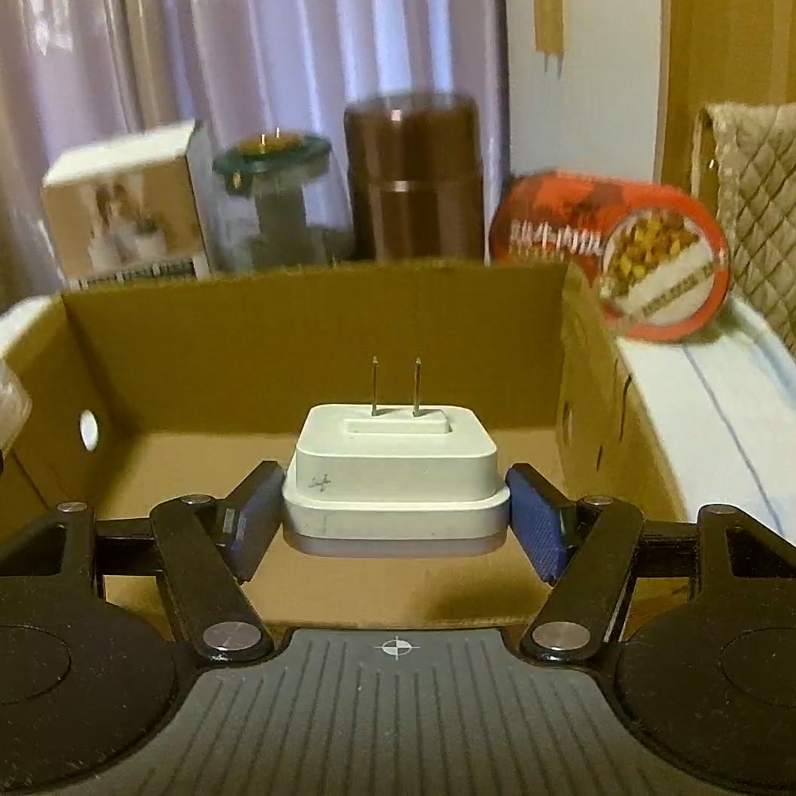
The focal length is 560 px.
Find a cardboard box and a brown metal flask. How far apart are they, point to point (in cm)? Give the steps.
Cardboard box: at (119, 200), depth ≈ 40.1 cm
Brown metal flask: at (411, 146), depth ≈ 40.4 cm
Offset across the image ≈ 23.4 cm
Depth offset = 40.4 - 40.1 = 0.3 cm
Straight-line distance = √(offset across the image² + depth offset²) = √(23.4² + 0.3²) = 23.4 cm
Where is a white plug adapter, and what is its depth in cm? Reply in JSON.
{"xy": [387, 482], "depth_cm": 12.1}
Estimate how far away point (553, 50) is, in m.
0.77
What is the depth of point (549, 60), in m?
0.83
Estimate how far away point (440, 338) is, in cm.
33.3
